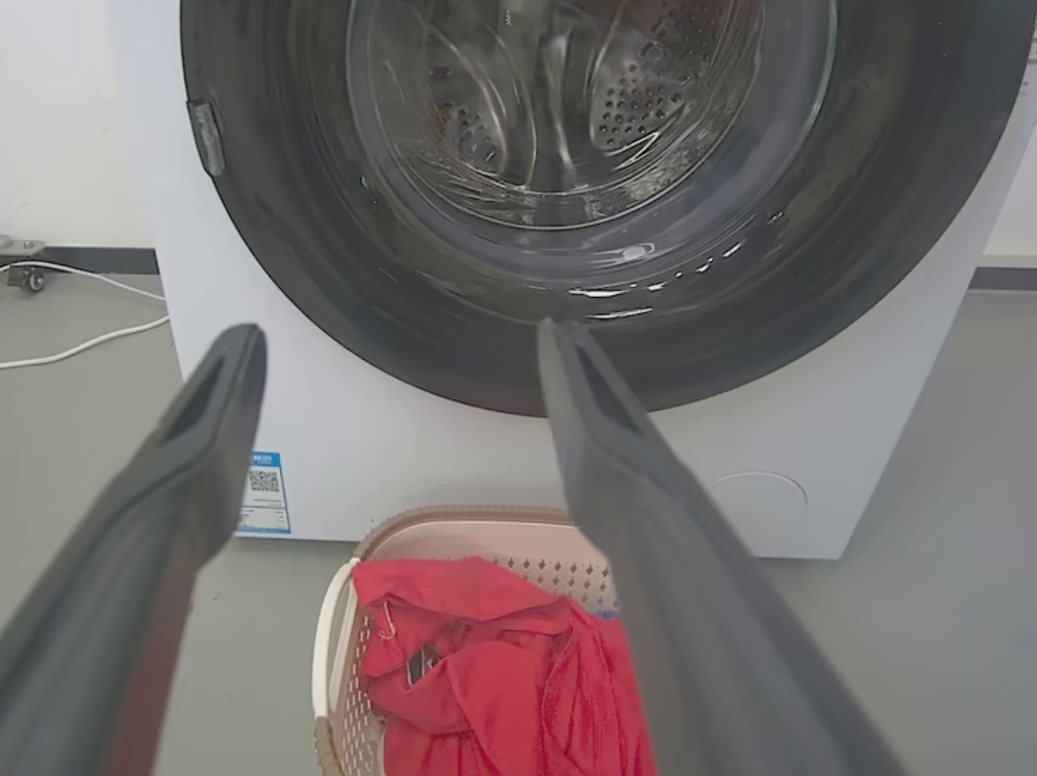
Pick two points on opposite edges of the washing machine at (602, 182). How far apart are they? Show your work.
Real span: about 59.8 cm
Endpoints: (147, 182), (1008, 182)
Apparent span = 1008 - 147 = 861 px
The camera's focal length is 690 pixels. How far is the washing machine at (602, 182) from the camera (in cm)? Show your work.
Distance from the camera = focal length * real span / apparent span = 690 * 59.8 / 861 = 47.9 cm
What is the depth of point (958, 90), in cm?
39.0
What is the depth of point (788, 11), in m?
0.437
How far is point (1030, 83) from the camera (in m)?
0.421
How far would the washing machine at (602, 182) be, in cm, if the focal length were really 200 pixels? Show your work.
Distance from the camera = focal length * real span / apparent span = 200 * 59.8 / 861 = 13.9 cm
